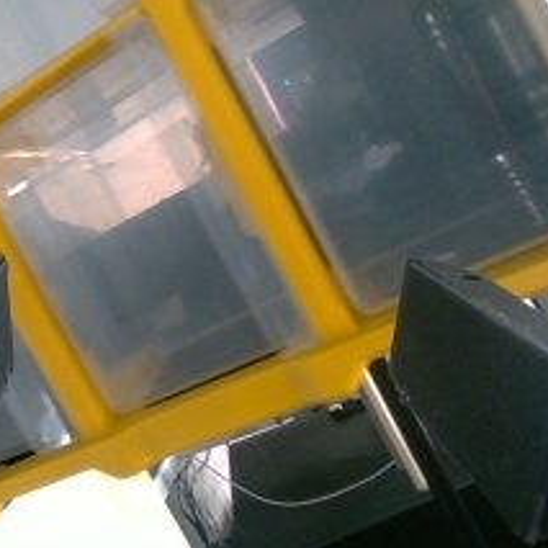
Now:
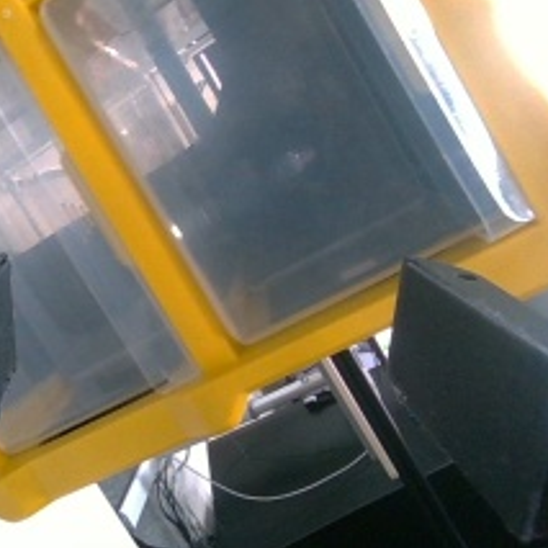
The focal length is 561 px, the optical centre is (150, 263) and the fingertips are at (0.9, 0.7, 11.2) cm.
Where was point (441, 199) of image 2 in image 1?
out of view
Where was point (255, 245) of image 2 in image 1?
[382, 215]
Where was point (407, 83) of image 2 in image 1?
out of view
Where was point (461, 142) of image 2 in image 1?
out of view
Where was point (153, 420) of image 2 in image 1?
[269, 384]
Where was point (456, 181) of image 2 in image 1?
out of view
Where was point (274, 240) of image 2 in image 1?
[400, 211]
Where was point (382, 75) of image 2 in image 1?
[527, 59]
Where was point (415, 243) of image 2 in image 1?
out of view
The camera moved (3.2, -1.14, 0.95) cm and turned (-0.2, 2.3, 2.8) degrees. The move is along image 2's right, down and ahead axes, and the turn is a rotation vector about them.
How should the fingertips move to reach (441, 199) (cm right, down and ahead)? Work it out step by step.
Same point in image 1: out of view, so can't triangulate
Estimated depth ≈ 14.0 cm
Right of the camera = (x - centre x) × depth / focal length = (441 - 150) × 14.0 / 561 = 7.3 cm
Down from the camera = (y - centre y) × depth / focal length = (199 - 263) × 14.0 / 561 = -1.6 cm
From the fingertips = (right, down, depth) - fingertips = (7.3, -1.6, 14.0) - (0.9, 0.7, 11.2) = (6.4, -2.3, 2.8) cm
Between the fingers? no
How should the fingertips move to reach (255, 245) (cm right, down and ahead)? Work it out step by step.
Same point in image 1: (382, 215)
Lens distortion: small
Corrected for the turn = (382, 215) rotated by (0.2, -2.3, -2.8) degrees = (354, 203)
Parallax in x = 354 - 255 = 99 px
Pixels from centre = 354 - 150 = 204 px
Depth = (focal length × move right - pixels from centre × move ahead) / parallax = (561 × 3.2 - 204 × 0.95) / 99 = (1795.2 - 193.8) / 99 = 1601.4 / 99 = 16.2 cm
Right of the camera = (x - centre x) × depth / focal length = (255 - 150) × 16.2 / 561 = 3.0 cm
Down from the camera = (y - centre y) × depth / focal length = (245 - 263) × 16.2 / 561 = -0.5 cm
From the fingertips = (right, down, depth) - fingertips = (3.0, -0.5, 16.2) - (0.9, 0.7, 11.2) = (2.1, -1.2, 5.0) cm
Between the fingers? no
